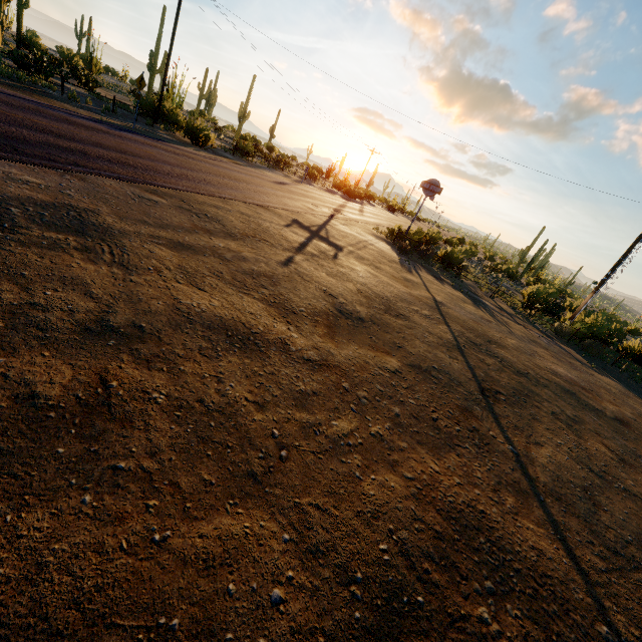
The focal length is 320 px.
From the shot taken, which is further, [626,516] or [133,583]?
[626,516]

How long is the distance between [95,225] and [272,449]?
500cm

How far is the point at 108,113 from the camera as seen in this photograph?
1745 centimetres

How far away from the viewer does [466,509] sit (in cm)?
388

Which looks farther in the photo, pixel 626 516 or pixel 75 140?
pixel 75 140

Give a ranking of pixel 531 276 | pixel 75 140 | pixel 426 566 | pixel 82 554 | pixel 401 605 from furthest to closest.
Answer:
pixel 531 276 → pixel 75 140 → pixel 426 566 → pixel 401 605 → pixel 82 554

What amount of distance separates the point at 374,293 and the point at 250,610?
8278 millimetres

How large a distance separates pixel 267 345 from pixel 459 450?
11.0ft

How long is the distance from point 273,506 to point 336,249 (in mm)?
10784

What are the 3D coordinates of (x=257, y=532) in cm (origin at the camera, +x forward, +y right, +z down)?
(262, -52, 172)

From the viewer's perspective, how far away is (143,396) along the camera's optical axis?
3.15m

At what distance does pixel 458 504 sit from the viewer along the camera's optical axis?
3.89m

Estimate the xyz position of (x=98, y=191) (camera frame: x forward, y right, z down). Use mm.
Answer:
(6988, -4837, -2828)

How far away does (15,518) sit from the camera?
2.01 metres

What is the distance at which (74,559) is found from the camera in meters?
1.98

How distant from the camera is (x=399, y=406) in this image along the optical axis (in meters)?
5.23

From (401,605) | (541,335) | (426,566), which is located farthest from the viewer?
(541,335)

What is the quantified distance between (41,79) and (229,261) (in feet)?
57.6

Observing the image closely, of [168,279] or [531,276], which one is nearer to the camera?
[168,279]

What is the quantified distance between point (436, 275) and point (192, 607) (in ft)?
60.5

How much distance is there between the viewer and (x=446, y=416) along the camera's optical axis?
5.59 m

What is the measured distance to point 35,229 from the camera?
4664mm

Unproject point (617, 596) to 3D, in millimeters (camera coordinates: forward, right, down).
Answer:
(3775, 3486, 3239)
